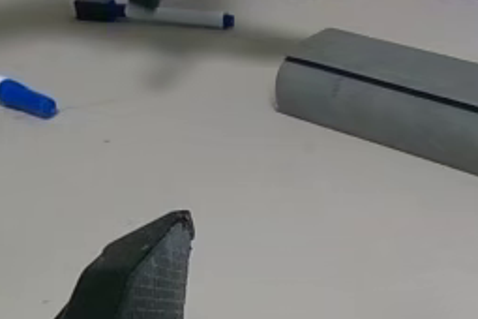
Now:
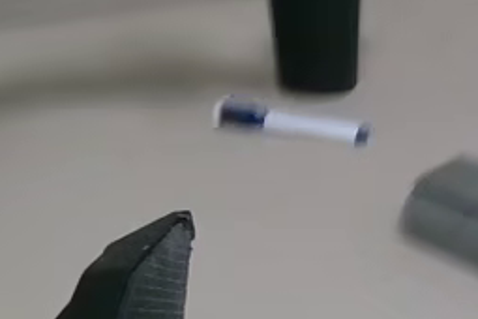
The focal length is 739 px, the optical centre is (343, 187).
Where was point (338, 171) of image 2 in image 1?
[204, 56]
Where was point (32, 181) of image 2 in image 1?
out of view
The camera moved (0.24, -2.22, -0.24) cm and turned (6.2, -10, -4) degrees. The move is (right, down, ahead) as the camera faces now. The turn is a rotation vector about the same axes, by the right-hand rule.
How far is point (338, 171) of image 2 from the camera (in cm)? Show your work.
Match in image 1: (204, 56)
Lens distortion: small
Corrected for the turn = (204, 56) rotated by (-6.2, 10, 4) degrees = (342, 134)
Disparity in y = 134 − 171 = -37 px
Pixels from centre = 134 − 187 = -53 px
Depth = (focal length × move down − pixels from centre × move ahead) / disparity = (739 × (-2.22) − (-53) × (-0.24)) / (-37) = (-1640.58 − 12.72) / (-37) = -1653.3 / (-37) = 44.7 cm
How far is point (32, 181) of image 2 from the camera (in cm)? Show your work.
Match in image 1: out of view, so can't triangulate
Depth ≈ 43.8 cm
